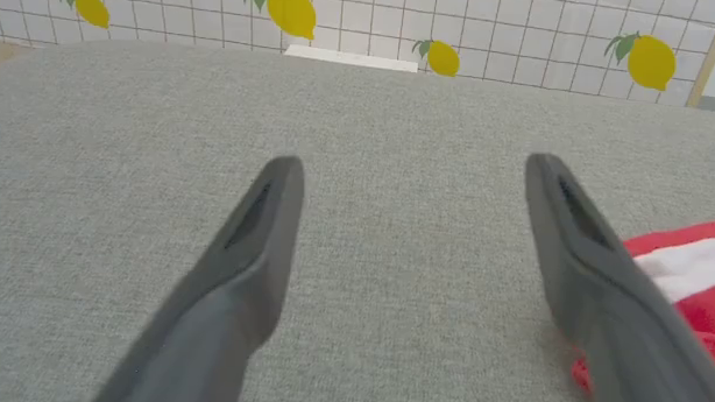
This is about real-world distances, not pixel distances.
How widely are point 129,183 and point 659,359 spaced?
0.881 ft

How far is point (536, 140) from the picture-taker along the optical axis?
0.34 metres

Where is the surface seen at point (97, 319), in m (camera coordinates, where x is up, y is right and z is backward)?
(-0.044, -0.099, -0.227)

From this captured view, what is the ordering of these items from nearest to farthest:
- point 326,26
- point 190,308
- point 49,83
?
point 190,308 < point 49,83 < point 326,26

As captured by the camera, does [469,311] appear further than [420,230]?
No

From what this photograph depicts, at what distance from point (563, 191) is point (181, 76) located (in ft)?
1.12

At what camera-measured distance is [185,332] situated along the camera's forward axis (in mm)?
75

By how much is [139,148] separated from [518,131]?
22.4 cm

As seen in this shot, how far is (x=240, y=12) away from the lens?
92.0 centimetres

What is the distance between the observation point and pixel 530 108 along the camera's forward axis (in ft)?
1.25

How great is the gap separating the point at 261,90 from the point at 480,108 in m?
0.15

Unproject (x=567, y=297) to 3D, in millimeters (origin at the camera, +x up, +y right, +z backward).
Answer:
(-15, 33, -91)

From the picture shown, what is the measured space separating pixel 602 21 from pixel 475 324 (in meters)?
0.77

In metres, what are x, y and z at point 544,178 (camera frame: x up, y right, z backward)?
(0.004, 0.034, -0.104)

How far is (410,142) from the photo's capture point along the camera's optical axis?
330 mm

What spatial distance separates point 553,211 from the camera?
0.321ft

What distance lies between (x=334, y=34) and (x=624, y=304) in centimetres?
89.2

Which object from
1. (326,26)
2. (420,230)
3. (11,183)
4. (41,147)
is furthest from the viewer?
(326,26)

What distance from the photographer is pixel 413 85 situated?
39.9cm

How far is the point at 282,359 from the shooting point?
0.22 meters

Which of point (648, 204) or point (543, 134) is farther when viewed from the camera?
point (543, 134)

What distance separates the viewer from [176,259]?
0.827 ft

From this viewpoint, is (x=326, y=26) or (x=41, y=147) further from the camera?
(x=326, y=26)
